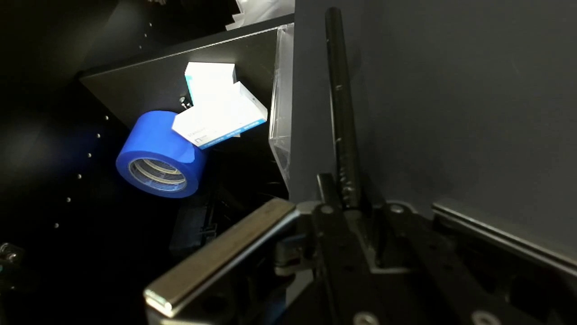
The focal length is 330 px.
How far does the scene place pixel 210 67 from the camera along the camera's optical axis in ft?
1.294

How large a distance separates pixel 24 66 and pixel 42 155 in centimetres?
10.4

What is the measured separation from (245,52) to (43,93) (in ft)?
0.791

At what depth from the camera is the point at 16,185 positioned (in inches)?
13.32

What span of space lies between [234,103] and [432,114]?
0.248 m

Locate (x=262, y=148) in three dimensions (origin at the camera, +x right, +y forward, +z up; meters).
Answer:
(-0.039, 0.497, 0.022)

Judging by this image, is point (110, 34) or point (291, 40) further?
point (110, 34)

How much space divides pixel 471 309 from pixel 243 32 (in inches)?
14.21

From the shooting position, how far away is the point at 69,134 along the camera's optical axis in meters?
0.405

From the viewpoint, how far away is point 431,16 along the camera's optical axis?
0.817ft

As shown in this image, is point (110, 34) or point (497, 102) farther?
point (110, 34)

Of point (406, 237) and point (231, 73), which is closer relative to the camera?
point (406, 237)

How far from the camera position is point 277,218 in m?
0.120

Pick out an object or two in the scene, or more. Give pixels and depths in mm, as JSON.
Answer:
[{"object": "cabinet", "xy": [56, 158], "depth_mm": 384}, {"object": "plain matte-black door", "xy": [464, 113], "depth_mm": 201}]

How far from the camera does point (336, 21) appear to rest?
0.741 ft

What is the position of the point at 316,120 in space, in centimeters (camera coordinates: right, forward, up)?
(1.9, 22.7, 2.9)

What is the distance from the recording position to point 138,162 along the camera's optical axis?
46.3 centimetres

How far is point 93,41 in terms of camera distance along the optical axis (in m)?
0.470
